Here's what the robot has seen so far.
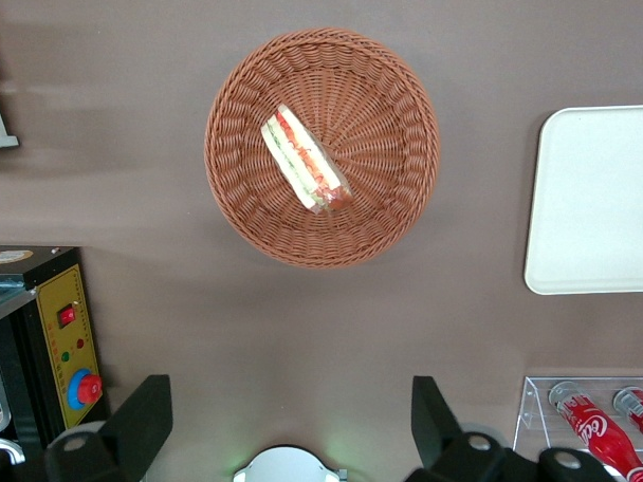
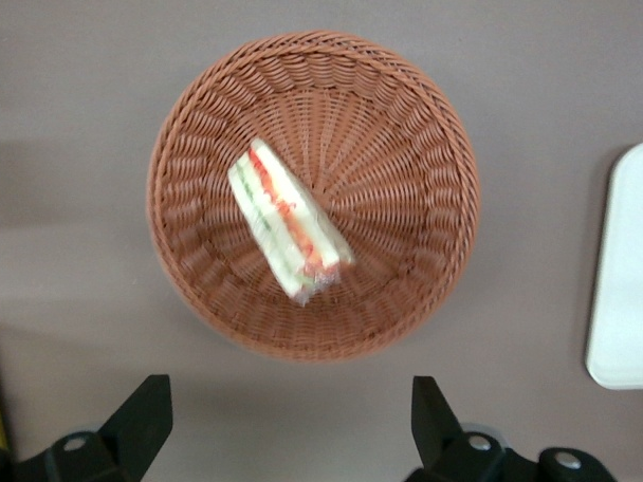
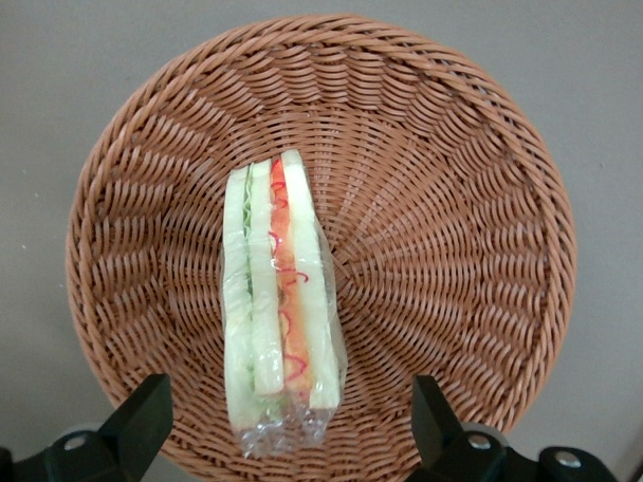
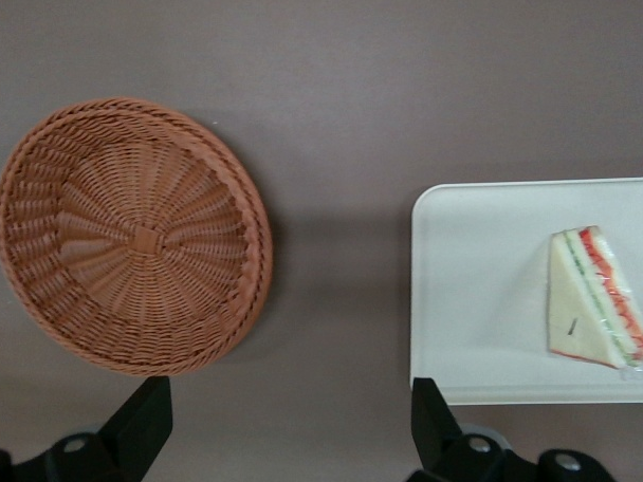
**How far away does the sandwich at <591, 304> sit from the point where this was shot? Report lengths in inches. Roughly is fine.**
roughly 15 inches

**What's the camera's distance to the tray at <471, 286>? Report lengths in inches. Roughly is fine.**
roughly 18 inches

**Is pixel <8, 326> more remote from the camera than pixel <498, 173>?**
yes

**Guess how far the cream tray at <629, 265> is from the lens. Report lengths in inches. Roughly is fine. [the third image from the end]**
roughly 17 inches

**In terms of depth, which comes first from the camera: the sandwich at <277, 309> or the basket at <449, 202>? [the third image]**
the sandwich

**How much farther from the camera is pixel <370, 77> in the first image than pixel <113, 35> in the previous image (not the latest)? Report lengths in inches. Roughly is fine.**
10 inches

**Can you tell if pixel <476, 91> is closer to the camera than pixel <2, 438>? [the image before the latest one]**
yes

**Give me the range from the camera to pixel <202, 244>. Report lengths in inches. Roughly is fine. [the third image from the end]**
roughly 16 inches

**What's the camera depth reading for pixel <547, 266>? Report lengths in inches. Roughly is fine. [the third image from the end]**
roughly 17 inches

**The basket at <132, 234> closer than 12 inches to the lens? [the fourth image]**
no

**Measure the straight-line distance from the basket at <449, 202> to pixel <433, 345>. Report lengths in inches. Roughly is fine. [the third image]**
roughly 4 inches

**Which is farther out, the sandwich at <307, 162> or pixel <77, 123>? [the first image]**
pixel <77, 123>

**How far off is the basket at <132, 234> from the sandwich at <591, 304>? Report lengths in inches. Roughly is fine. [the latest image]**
roughly 19 inches

